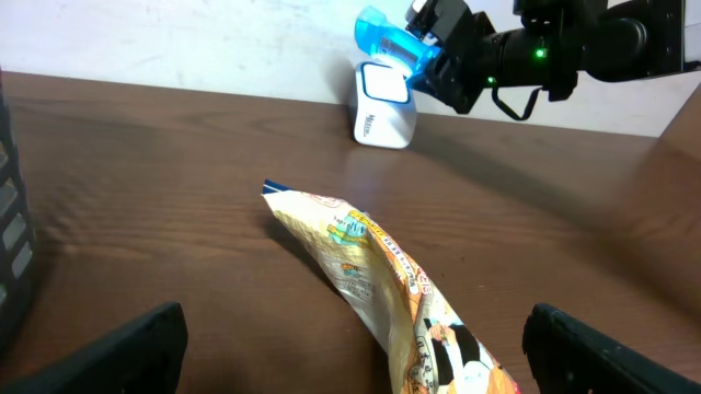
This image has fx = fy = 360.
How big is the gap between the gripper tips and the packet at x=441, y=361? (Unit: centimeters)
The packet at x=441, y=361 is 9.2 cm away.
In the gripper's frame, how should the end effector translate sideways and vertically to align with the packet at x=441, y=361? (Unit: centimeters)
Move the gripper 4.2 cm right and 6.9 cm down.
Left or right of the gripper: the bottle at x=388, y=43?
Right, judging by the image.
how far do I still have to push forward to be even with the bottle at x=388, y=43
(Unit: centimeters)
40.5 cm more.
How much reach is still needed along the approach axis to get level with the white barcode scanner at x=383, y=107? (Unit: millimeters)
Around 423 mm forward.
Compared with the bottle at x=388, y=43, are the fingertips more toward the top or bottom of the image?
The fingertips are closer to the bottom edge than the bottle at x=388, y=43.
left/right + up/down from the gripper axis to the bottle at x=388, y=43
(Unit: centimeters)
The in-plane displacement from the gripper axis to the bottle at x=388, y=43 amounts to 4.3 cm right and 5.1 cm up.
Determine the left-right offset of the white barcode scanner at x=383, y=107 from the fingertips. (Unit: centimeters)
4.2 cm right, roughly.
